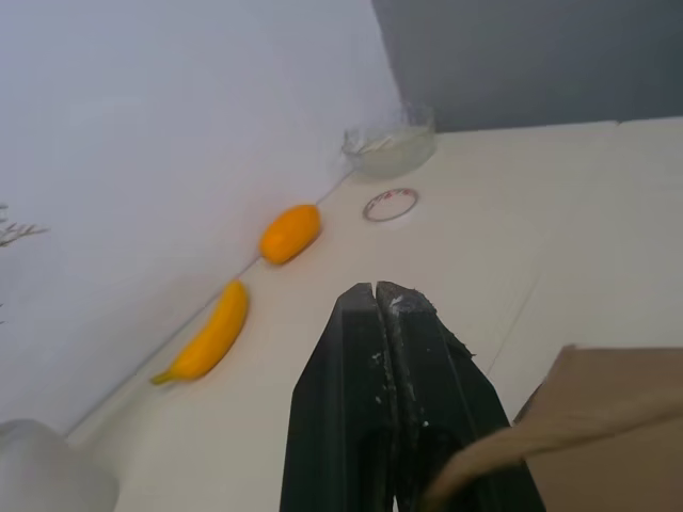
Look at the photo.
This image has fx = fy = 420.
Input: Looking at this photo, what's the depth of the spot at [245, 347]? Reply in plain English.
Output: Approximately 47.9 cm.
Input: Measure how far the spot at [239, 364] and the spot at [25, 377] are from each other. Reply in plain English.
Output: It's about 23.7 cm.
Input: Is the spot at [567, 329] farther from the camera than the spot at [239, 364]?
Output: no
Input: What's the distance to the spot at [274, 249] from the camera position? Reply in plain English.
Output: Looks like 56.8 cm.
